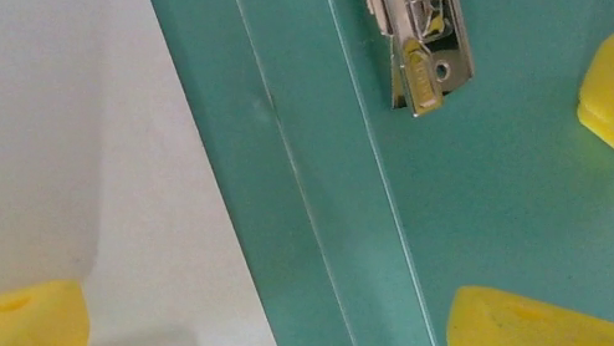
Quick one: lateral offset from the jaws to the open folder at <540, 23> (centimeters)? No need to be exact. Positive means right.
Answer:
8
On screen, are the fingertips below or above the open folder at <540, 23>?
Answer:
below
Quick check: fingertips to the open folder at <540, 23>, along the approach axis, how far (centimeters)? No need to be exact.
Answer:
7
